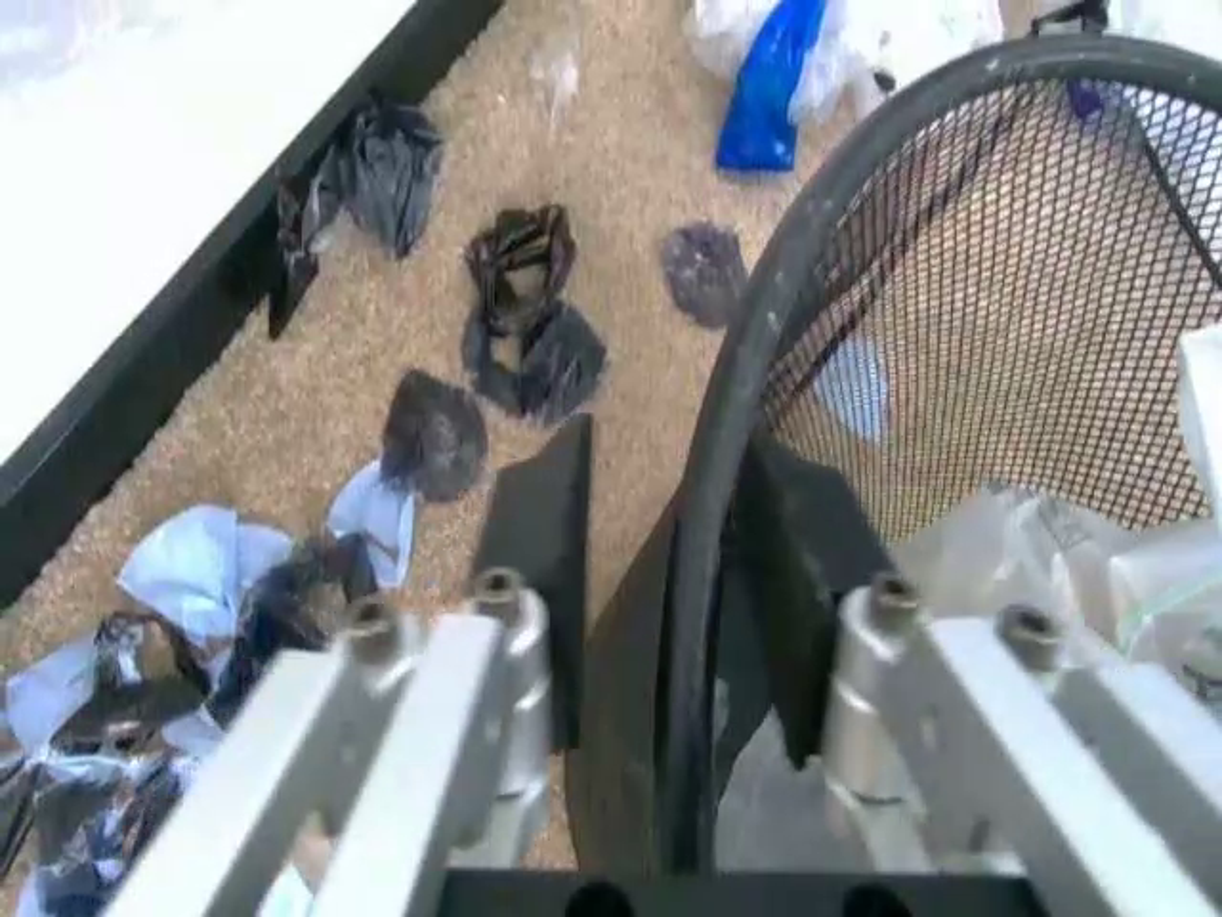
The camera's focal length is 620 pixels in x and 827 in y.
> Not the length, the width: how wide is the garbage bag at <434, 438> (m)?
0.057 m
> If I'm looking through this camera, how far away is the garbage bag at <434, 438> (m)?
0.355 m
